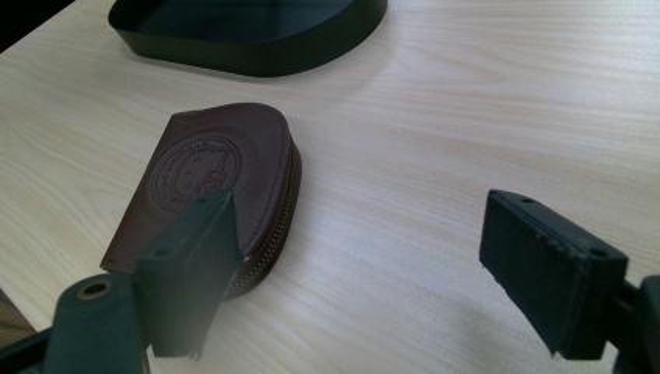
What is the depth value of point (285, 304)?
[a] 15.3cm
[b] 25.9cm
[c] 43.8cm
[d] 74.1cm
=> a
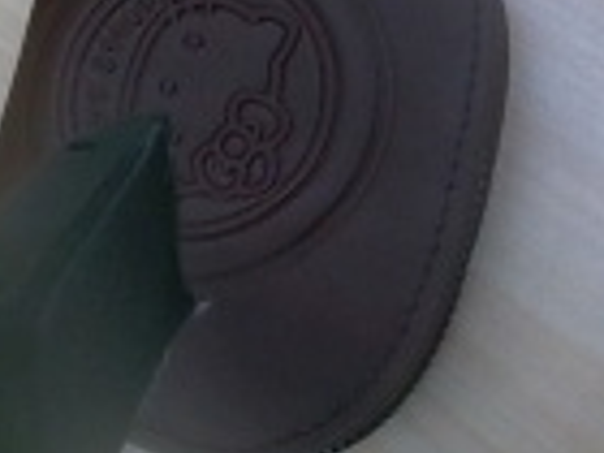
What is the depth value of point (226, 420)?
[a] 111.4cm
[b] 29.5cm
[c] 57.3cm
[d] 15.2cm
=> d
